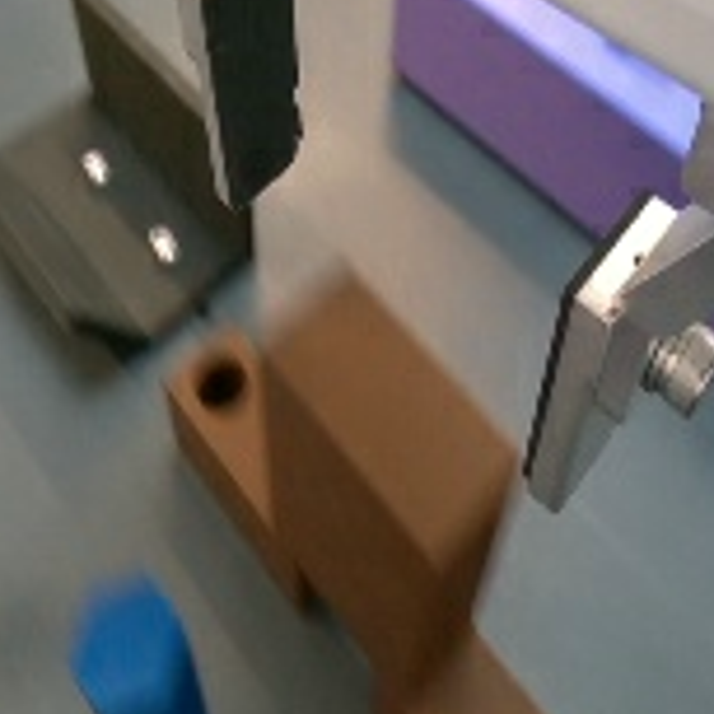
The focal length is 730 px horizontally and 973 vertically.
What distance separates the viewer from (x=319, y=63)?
1.298ft

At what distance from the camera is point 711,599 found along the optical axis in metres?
0.257

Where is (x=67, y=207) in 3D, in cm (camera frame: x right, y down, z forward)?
(-12.8, -4.9, 32.8)

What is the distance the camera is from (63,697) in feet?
0.753

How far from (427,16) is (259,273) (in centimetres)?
12.6

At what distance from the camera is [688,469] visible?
11.16 inches

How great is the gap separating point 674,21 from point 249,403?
0.645ft

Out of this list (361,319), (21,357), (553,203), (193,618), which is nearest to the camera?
(361,319)

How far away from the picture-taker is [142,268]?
12.30 inches

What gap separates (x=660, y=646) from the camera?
24.7cm

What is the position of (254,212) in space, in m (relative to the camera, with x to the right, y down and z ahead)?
(-0.044, -0.046, 0.316)

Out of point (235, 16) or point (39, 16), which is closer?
point (235, 16)

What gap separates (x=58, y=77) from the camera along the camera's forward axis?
0.381 meters

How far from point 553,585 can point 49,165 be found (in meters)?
0.261

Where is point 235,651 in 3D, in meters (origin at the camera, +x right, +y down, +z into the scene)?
(-0.041, 0.075, 0.240)

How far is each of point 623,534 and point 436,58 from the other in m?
0.195

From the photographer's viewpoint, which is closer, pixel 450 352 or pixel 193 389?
pixel 193 389

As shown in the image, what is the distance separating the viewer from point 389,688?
20.6cm

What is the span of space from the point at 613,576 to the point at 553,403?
6.22 inches

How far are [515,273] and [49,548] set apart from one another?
211mm

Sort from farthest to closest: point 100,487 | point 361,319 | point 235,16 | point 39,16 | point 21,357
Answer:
1. point 39,16
2. point 21,357
3. point 100,487
4. point 361,319
5. point 235,16

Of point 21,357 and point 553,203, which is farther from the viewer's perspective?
point 553,203

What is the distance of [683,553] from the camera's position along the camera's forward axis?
26.6cm
